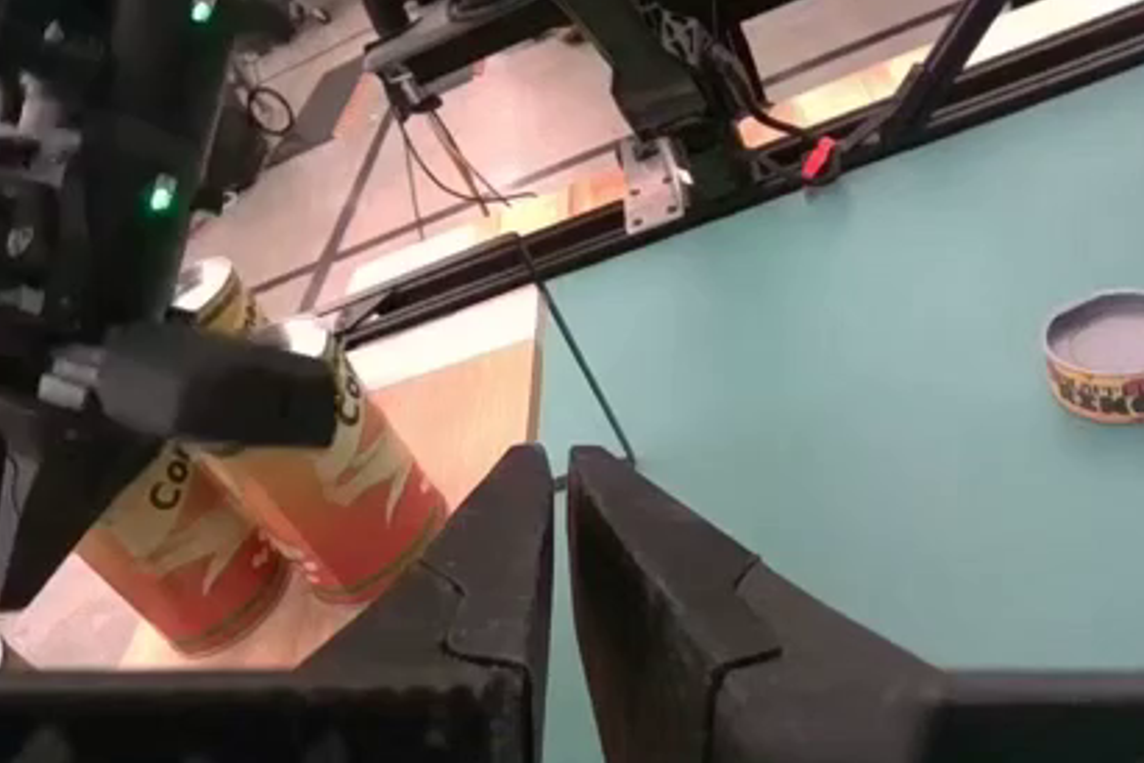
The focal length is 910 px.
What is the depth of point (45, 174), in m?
0.251
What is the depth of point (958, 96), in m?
0.692
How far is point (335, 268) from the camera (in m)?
3.224
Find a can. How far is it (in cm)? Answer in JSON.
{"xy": [346, 502], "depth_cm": 33.6}
